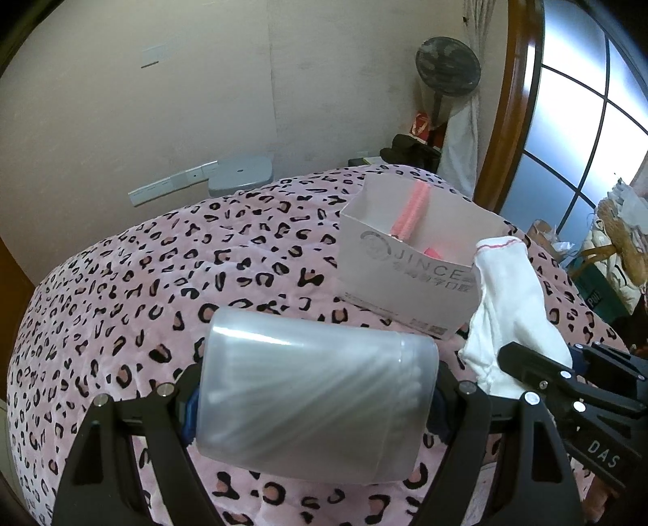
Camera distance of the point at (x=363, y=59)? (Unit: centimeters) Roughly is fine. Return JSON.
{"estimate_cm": 93}
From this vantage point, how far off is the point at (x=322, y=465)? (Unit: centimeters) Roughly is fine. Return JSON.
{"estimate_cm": 7}
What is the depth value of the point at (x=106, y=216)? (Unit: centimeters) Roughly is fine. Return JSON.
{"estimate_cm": 97}
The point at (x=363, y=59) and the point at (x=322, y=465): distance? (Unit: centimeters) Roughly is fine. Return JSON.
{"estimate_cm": 146}
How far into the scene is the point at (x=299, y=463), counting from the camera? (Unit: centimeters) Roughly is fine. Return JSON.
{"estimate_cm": 7}
